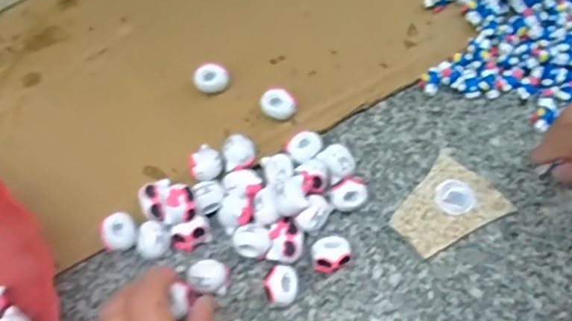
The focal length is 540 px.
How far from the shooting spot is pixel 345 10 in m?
0.461

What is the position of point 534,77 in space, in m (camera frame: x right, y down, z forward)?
(0.189, -0.063, 0.412)

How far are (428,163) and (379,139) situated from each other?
4.0 centimetres

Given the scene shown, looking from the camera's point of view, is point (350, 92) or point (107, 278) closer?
point (107, 278)

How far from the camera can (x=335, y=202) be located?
0.373 meters

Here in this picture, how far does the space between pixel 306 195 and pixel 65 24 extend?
0.261 m

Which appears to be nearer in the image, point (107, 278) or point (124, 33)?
point (107, 278)

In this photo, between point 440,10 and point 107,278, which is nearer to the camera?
point 107,278

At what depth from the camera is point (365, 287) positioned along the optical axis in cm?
36.2

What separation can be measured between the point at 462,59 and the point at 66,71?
1.041 ft

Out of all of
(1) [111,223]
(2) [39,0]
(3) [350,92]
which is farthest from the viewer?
(2) [39,0]

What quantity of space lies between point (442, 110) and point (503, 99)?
0.047 m

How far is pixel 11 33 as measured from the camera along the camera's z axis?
1.505 ft

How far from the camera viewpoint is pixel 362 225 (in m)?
0.380

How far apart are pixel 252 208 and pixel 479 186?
16.0 cm

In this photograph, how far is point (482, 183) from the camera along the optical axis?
381 mm

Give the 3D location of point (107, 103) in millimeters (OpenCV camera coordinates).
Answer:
(-143, -46, 431)

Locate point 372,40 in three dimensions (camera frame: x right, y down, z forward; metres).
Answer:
(0.071, -0.099, 0.447)

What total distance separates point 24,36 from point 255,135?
0.225 meters

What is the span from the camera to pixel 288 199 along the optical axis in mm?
356

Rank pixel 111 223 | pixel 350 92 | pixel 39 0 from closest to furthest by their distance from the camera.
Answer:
pixel 111 223, pixel 350 92, pixel 39 0

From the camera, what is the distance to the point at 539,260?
0.366m

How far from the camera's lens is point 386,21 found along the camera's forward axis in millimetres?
457
